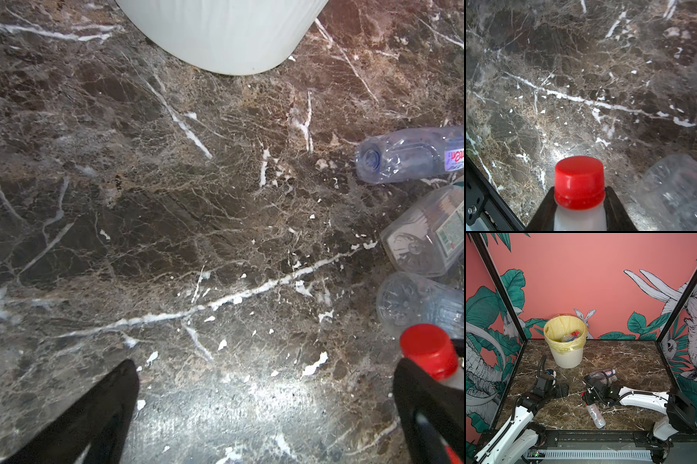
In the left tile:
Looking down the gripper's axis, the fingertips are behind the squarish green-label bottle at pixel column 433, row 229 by 6 in.
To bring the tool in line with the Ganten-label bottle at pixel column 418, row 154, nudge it right.
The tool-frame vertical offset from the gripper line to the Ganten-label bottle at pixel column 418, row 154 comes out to 1 in up.
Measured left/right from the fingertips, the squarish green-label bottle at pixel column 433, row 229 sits 7 in right.
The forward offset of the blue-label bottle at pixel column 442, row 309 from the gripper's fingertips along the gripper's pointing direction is 5 in.
